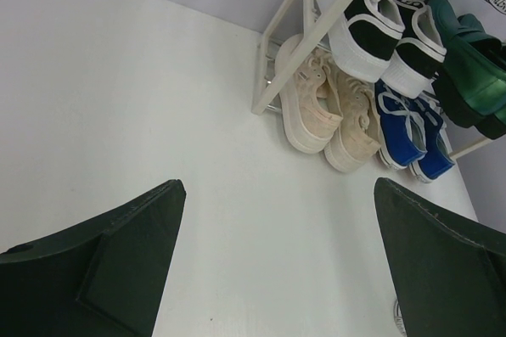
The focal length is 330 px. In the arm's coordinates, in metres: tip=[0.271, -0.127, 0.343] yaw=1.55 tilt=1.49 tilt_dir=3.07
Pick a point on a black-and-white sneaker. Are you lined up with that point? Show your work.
Black-and-white sneaker: at (419, 53)
Going straight down, the gripper lands at: (145, 298)
Gap right in the picture ≈ 0.241 m
Gap up in the picture ≈ 0.283 m
Picture right, in the arm's axes = (cos(yaw), sin(yaw)) = (cos(1.55), sin(1.55)) = (0.021, 1.000)
Picture up, in the arm's axes = (-sin(yaw), cos(yaw)) = (-1.000, 0.021)
Move = gap right × picture right + gap up × picture up = 0.241 × (0.021, 1.000) + 0.283 × (-1.000, 0.021) = (-0.278, 0.247) m
New position = tip + move = (0.271, -0.127) + (-0.278, 0.247) = (-0.007, 0.120) m
Distance to move = √((-0.278)² + 0.247²) = 0.372 m
Lined up (within 0.02 m)? 0.372 ≥ 0.02, so no
